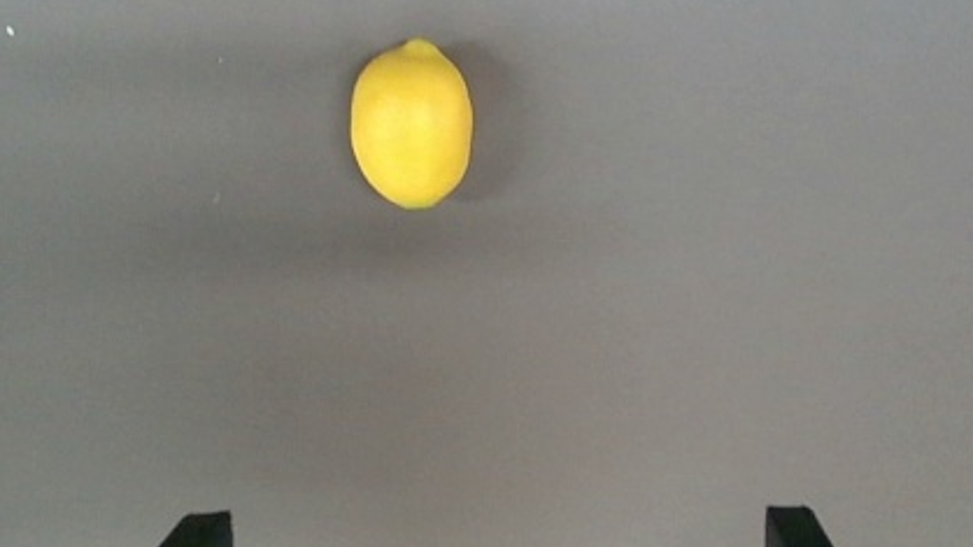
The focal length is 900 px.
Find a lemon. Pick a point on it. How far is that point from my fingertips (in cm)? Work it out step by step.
Where the fingertips would meet: pixel (500, 524), depth ≈ 16.4 cm
Lemon: pixel (410, 101), depth ≈ 46.8 cm
Ahead = object depth − fingertip depth = 46.8 − 16.4 = 30.4 cm
Right of the fingertips ≈ -6.6 cm
Down from the fingertips ≈ -10.9 cm
Distance = √(ahead² + right² + down²) = √(30.4² + (-6.6)² + (-10.9)²) = 33.0 cm
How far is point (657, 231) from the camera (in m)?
0.55
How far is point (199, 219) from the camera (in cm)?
54.0
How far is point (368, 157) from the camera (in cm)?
48.1
